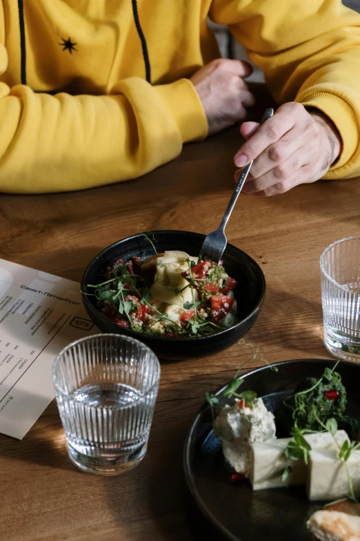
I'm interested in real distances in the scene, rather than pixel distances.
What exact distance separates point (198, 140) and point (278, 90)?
0.89ft

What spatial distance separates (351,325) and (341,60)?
2.43 ft

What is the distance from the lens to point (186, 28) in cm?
143

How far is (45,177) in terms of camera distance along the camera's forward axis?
3.96 ft

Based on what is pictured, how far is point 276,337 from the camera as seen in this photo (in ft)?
2.95

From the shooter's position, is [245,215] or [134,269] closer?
[134,269]

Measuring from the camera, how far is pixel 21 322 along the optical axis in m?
0.93

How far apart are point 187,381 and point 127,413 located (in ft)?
0.57

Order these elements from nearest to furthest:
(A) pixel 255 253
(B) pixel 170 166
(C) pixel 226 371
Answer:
(C) pixel 226 371, (A) pixel 255 253, (B) pixel 170 166

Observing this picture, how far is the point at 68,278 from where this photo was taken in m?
1.02

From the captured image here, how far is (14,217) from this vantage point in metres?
1.17

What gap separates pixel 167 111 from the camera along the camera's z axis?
1283 millimetres

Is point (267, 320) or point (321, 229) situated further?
point (321, 229)

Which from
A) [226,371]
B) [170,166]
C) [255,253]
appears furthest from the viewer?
[170,166]

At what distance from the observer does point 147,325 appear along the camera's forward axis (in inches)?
33.3

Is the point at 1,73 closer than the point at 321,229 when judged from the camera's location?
No

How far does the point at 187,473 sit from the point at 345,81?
93 centimetres

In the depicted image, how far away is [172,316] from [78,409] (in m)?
0.23

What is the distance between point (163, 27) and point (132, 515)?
3.68 feet

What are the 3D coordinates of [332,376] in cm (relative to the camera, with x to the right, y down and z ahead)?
(18, 12, 71)

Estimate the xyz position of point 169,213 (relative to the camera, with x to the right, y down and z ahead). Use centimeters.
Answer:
(-2, -11, 117)

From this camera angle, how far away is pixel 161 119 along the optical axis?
1254mm

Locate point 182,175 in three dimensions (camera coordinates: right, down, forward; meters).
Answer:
(0.01, -0.20, 1.28)
